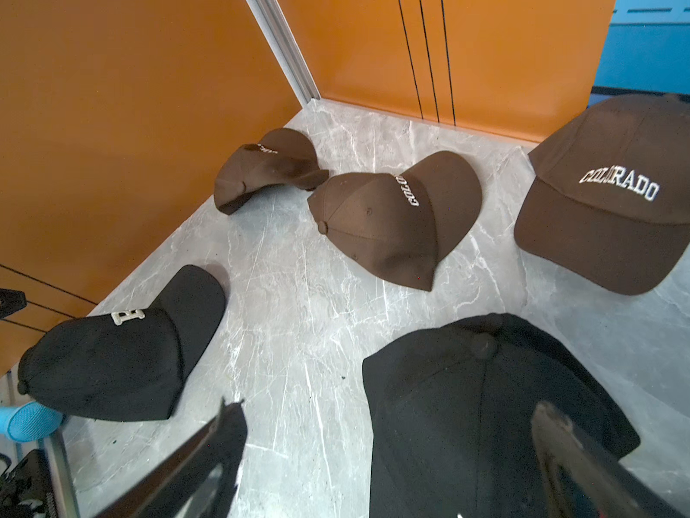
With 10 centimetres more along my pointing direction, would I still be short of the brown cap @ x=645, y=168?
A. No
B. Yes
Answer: B. Yes
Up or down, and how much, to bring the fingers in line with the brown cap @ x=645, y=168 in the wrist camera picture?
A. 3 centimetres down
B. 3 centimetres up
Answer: B. 3 centimetres up
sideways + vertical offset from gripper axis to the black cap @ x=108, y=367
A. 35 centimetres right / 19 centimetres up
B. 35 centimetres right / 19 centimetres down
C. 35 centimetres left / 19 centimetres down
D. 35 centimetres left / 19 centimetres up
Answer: C. 35 centimetres left / 19 centimetres down
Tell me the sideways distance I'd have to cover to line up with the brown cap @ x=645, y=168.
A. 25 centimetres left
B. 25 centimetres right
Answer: B. 25 centimetres right
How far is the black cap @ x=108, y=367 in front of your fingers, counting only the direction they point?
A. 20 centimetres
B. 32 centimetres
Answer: A. 20 centimetres
